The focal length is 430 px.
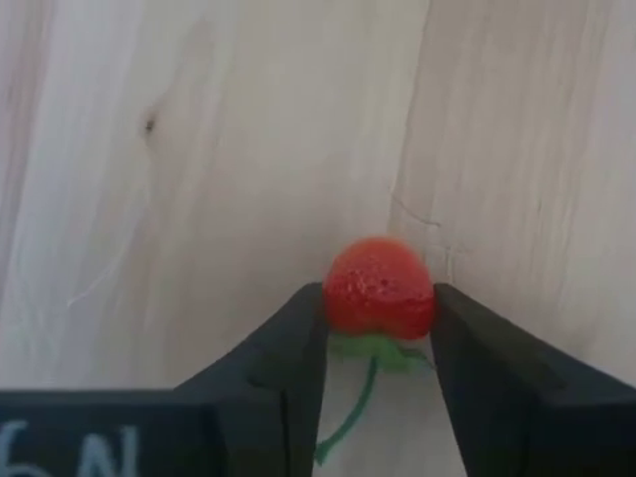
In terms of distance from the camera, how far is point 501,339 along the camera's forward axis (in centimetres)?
7.3

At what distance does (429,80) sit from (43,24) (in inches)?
3.82

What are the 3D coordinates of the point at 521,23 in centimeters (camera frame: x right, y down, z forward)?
(5.2, -5.5, 10.6)

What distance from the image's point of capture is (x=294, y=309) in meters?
0.088

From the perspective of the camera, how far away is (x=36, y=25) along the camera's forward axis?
0.110 m

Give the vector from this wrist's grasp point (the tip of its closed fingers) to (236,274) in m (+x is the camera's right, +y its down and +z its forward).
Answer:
(-0.037, -0.009, 0.000)

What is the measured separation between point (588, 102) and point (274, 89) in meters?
0.080

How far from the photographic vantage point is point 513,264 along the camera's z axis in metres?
0.106

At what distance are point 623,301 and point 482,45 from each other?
0.244 ft

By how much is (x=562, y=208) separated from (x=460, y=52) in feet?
0.155

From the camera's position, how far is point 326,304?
10.0 cm

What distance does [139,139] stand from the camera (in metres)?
0.109

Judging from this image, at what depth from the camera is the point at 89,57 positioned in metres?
0.110

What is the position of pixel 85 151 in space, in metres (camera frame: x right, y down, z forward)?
(-0.057, -0.022, 0.110)

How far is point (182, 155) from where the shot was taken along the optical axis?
10.9 centimetres

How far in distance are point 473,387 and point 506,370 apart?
1.5 cm

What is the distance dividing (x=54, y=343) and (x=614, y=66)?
15.7cm

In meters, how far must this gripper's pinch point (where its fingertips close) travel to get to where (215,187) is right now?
0.052

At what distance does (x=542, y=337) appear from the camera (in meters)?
0.106

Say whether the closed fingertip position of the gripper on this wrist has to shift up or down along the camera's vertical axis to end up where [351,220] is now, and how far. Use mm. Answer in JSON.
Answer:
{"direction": "up", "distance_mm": 23}

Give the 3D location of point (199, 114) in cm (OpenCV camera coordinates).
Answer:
(-2.9, -3.1, 10.9)

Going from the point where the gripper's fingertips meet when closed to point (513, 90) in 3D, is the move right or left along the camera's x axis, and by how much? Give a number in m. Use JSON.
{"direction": "right", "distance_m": 0.033}
